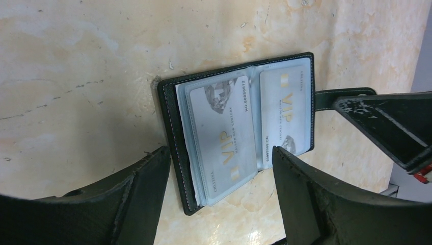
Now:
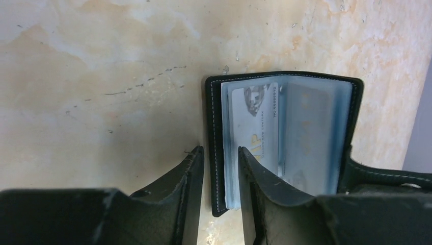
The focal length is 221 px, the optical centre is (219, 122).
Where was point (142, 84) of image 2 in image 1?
[46, 105]
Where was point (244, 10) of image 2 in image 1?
[175, 13]
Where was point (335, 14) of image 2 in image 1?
[296, 9]
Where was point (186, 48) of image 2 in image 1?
[100, 61]
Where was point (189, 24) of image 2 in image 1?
[101, 33]
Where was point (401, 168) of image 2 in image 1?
[392, 163]
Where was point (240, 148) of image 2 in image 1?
moved
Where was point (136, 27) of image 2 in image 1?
[28, 42]
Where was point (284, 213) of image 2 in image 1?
on the gripper
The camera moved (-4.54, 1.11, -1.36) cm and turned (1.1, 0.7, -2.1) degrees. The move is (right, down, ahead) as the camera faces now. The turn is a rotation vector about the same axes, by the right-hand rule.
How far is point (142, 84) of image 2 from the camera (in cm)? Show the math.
Match in image 1: (46, 105)
Lens distortion: small
Without the rotation = (46, 105) rotated by (-1.1, -0.7, 2.1) degrees = (43, 103)
Disparity in x = 43 − 142 = -99 px
Pixels from centre = 43 − 219 = -176 px
Depth = (focal length × move right − pixels from centre × move ahead) ÷ disparity = (221 × (-4.54) − (-176) × (-1.36)) ÷ (-99) = (-1003.34 − 239.36) ÷ (-99) = -1242.7 ÷ (-99) = 12.6 cm
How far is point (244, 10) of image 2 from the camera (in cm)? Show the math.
Match in image 1: (175, 13)
Lens distortion: small
Without the rotation = (175, 13) rotated by (-1.1, -0.7, 2.1) degrees = (177, 16)
Disparity in x = 177 − 244 = -67 px
Pixels from centre = 177 − 219 = -42 px
Depth = (focal length × move right − pixels from centre × move ahead) ÷ disparity = (221 × (-4.54) − (-42) × (-1.36)) ÷ (-67) = (-1003.34 − 57.12) ÷ (-67) = -1060.46 ÷ (-67) = 15.8 cm
